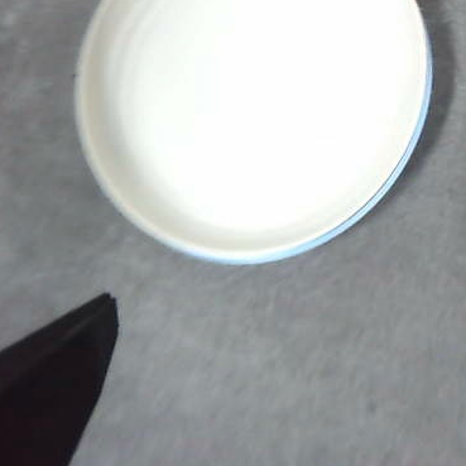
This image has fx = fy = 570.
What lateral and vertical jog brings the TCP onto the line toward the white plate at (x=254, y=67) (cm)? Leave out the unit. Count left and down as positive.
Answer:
(+3.2, -0.6)
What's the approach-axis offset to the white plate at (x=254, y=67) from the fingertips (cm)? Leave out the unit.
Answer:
24.6
